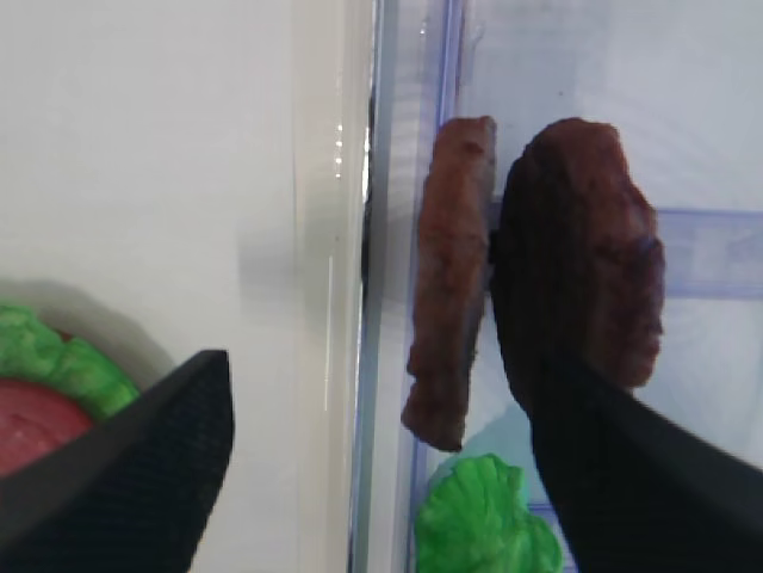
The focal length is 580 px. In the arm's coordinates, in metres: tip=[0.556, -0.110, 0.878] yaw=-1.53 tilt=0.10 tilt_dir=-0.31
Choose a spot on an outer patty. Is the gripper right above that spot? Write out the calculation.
Outer patty: pixel (584, 264)
Spot straight below the gripper: (372, 262)
Gap right in the image ≈ 0.045 m
Gap up in the image ≈ 0.023 m
Image right, in the arm's axes = (cos(yaw), sin(yaw)) = (cos(-1.53), sin(-1.53)) = (0.041, -0.999)
Image up, in the arm's axes = (-sin(yaw), cos(yaw)) = (0.999, 0.041)
Move = gap right * image right + gap up * image up = 0.045 * (0.041, -0.999) + 0.023 * (0.999, 0.041) = (0.025, -0.044) m
Goal = tip + move = (0.556, -0.110) + (0.025, -0.044) = (0.581, -0.154) m
Distance to move = sqrt(0.025^2 + (-0.044)^2) = 0.051 m
Lined up (within 0.02 m)? 0.051 >= 0.02, so no
